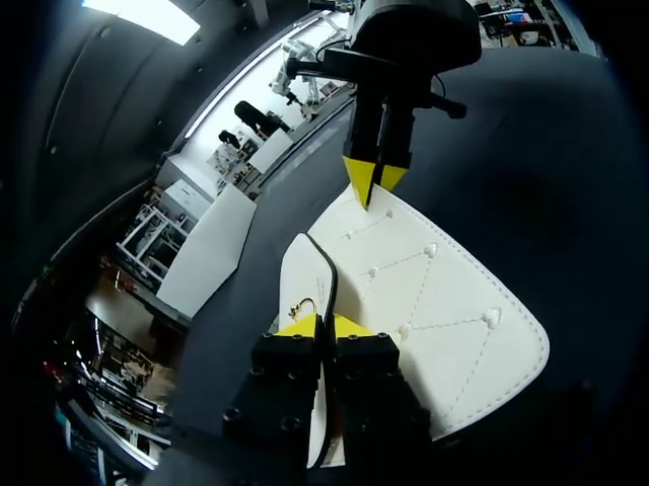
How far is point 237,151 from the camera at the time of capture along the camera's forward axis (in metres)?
4.720

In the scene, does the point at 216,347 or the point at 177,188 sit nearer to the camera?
the point at 216,347

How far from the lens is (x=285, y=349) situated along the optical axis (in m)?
0.078

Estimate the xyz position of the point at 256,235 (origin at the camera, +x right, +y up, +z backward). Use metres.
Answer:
(-0.189, 0.017, -0.577)

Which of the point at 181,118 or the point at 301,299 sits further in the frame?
the point at 181,118

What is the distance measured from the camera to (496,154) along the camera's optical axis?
0.162 m

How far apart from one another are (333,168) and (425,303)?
425mm

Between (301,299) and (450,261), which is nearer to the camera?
(450,261)

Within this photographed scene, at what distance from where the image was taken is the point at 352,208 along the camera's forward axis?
7.41 inches

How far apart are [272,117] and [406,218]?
5.202 m

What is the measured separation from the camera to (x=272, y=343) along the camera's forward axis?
0.270 ft

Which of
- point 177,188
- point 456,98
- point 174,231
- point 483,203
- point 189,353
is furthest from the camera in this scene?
point 177,188

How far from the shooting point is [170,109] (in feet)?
10.863

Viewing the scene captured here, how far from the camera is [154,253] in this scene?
113.55 inches

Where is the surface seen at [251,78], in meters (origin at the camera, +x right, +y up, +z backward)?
(-1.736, 3.928, -3.846)

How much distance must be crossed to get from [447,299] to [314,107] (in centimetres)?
257.6

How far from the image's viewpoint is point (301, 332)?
0.322 feet

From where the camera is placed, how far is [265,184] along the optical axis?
119.5 cm

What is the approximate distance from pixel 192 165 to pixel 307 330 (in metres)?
6.070

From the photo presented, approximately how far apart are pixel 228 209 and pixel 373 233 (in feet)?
1.992

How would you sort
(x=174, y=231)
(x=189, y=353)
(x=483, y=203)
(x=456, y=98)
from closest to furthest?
(x=483, y=203)
(x=456, y=98)
(x=189, y=353)
(x=174, y=231)

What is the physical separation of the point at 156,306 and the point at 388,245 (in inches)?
131.69

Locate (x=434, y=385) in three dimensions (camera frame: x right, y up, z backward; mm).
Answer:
(46, -61, -66)
